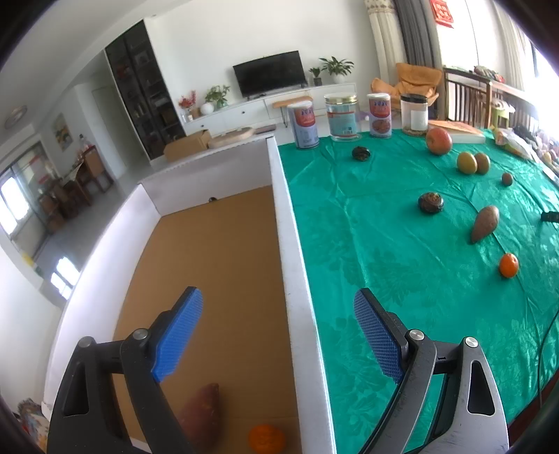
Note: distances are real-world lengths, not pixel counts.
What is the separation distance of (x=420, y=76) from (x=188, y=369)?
106.77 inches

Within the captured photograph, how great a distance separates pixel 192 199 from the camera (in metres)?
0.42

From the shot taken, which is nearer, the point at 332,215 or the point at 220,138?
the point at 332,215

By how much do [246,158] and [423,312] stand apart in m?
0.36

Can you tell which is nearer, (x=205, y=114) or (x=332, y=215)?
(x=332, y=215)

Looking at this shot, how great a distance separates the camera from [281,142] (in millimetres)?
2008

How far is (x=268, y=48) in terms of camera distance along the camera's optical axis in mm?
1968

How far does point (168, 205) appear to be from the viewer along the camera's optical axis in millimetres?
420

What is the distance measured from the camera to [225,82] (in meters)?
2.27

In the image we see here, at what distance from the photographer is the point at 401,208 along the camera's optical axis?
0.959ft

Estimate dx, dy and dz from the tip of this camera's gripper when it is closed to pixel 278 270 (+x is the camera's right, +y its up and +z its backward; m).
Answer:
(0.003, -0.014, -0.130)

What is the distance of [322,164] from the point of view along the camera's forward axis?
0.44m

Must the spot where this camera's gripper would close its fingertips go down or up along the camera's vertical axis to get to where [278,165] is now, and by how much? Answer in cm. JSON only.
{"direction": "up", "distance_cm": 11.6}

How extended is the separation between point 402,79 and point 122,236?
271.0cm

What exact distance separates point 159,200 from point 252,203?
210 millimetres

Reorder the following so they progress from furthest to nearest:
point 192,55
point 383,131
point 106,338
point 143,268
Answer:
point 192,55 > point 383,131 > point 143,268 > point 106,338

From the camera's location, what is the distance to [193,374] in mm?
180

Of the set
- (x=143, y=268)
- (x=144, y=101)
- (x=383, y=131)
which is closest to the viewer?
(x=143, y=268)

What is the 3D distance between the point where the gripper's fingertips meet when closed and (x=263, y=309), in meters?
0.11

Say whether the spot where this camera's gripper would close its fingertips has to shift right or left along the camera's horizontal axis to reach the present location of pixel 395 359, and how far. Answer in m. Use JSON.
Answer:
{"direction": "right", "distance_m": 0.045}

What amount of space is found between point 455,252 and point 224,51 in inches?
119.16

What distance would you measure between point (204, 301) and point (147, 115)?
326.2cm

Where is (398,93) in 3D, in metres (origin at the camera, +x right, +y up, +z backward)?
(1.247, 1.404, -1.626)

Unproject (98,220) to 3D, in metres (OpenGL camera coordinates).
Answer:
(-2.249, 0.120, -2.034)

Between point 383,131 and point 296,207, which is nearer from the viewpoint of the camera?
point 296,207

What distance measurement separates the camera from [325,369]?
0.17m

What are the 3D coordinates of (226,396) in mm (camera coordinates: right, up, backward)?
(-48, -159, -158)
